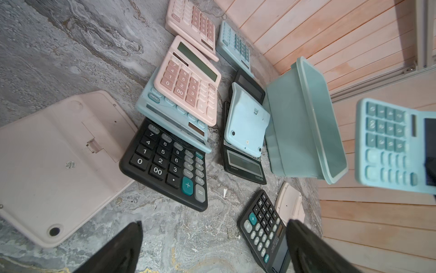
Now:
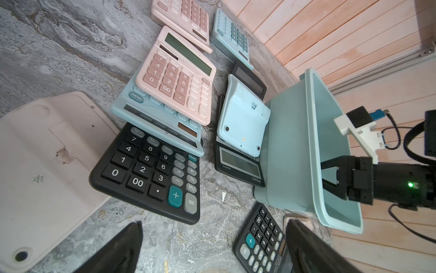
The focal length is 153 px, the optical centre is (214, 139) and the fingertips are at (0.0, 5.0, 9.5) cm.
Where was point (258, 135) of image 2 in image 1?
[260, 138]
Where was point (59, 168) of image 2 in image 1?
[88, 156]
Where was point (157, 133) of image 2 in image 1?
[173, 129]
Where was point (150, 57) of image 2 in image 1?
[166, 63]
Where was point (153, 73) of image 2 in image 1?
[169, 77]
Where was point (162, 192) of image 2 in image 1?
[177, 181]
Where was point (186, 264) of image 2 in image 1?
[190, 252]
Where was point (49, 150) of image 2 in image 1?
[81, 140]
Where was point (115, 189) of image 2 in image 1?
[140, 174]
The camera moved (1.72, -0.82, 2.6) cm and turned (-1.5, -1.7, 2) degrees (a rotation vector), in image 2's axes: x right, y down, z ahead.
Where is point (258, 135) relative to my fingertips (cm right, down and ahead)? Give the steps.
Match in image 1: (260, 138)
Lens distortion: small
Without the rotation = (260, 138) rotated by (1.5, 1.7, -2) degrees = (265, 132)
Parallax in x = 265 - 258 = 7 px, too small to triangulate
Depth ≈ 32.3 cm
Right of the camera ≈ 9.4 cm
Down from the camera ≈ -0.7 cm
Offset = (right, down, depth) - fingertips = (9.4, -0.7, 32.3) - (0.0, 5.0, 9.5) = (9.4, -5.7, 22.8) cm
Between the fingers? no
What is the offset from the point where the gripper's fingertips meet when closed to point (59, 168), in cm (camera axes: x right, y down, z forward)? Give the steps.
Match in image 1: (88, 156)
Lens distortion: small
Without the rotation = (88, 156) rotated by (1.5, 1.7, -2) degrees = (96, 156)
Parallax in x = 96 - 59 = 37 px
Pixels from centre = 96 - 214 = -118 px
Depth = (focal length * move right - pixels from centre * move ahead) / parallax = (153 * 1.72 - (-118) * 2.6) / 37 = (263.16 - (-306.8)) / 37 = 569.96 / 37 = 15.4 cm
Right of the camera ≈ -15.6 cm
Down from the camera ≈ 2.7 cm
Offset = (right, down, depth) - fingertips = (-15.6, 2.7, 15.4) - (0.0, 5.0, 9.5) = (-15.6, -2.3, 5.9) cm
Between the fingers? no
